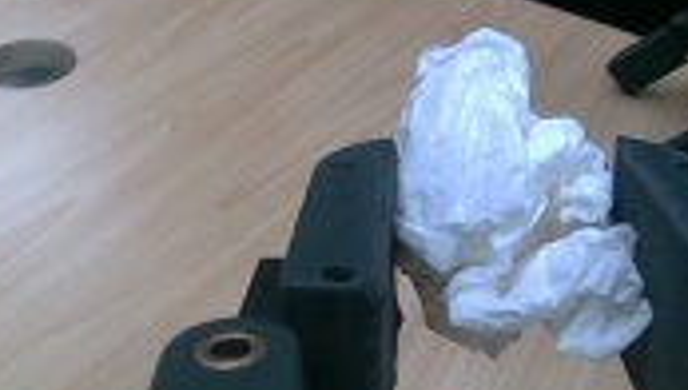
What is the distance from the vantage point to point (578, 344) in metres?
0.092

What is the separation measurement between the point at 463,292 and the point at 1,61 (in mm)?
427

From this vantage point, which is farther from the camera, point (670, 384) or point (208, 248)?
point (208, 248)

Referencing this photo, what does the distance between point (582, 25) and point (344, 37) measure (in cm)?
15.6

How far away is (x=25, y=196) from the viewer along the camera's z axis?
0.384 meters

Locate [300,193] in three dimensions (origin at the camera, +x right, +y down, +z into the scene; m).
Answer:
(-0.019, -0.001, 0.395)

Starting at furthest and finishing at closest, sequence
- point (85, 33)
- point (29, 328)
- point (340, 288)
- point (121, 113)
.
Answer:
point (85, 33) → point (121, 113) → point (29, 328) → point (340, 288)

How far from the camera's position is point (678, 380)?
81 mm

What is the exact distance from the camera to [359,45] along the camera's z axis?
1.639ft

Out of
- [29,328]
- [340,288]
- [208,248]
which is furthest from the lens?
[208,248]

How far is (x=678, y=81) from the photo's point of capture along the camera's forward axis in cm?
49.3

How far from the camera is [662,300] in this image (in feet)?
0.279

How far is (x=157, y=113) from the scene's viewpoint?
437 millimetres

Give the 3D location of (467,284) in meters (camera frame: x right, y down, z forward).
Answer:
(0.013, 0.010, 0.092)

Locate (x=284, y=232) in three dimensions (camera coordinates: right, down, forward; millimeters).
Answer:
(-25, 16, 373)

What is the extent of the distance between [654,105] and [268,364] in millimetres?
446

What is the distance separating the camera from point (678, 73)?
0.499 metres

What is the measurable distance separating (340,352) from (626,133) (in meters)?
0.406

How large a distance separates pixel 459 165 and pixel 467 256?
0.010 metres

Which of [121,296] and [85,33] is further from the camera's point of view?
[85,33]

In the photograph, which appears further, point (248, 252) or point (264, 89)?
point (264, 89)

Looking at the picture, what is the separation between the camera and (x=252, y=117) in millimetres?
439

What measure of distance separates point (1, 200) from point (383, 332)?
0.339 m
